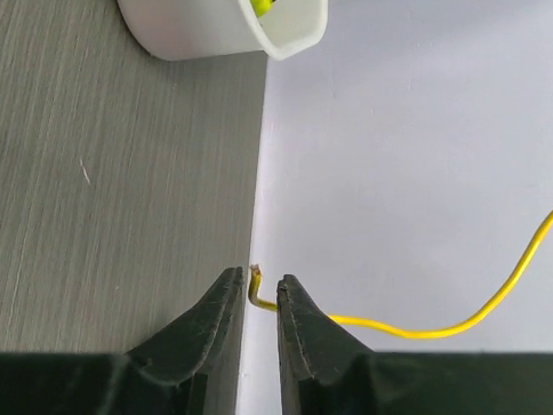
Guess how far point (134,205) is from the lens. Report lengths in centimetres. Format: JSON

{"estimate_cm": 44.6}

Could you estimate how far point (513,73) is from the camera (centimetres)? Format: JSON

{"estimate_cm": 64.5}

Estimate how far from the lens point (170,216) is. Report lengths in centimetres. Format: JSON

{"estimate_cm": 50.1}

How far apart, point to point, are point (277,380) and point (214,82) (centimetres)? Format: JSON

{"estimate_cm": 42.7}

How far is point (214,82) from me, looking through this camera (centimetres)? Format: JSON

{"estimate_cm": 60.7}

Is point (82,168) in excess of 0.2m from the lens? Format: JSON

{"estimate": true}

